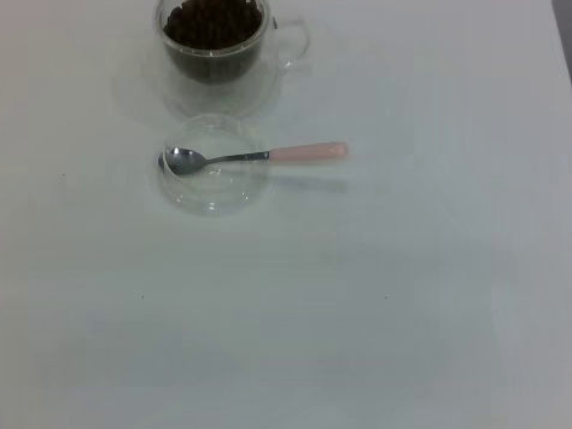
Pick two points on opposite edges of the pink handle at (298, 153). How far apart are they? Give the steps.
Real span ~ 6.3 cm
Opposite edges: (269, 156), (347, 149)
Apparent span = sqrt((347 - 269)**2 + (156 - 149)**2) = 78 px
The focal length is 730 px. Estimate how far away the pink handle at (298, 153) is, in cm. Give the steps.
Distance from the camera = focal length * real span / apparent span = 730 * 6.3 / 78 = 59.0 cm
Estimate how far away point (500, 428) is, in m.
0.482
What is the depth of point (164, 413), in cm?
49.2
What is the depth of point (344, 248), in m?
0.553
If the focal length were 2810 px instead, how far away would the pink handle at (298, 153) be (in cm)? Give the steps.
Distance from the camera = focal length * real span / apparent span = 2810 * 6.3 / 78 = 227.0 cm
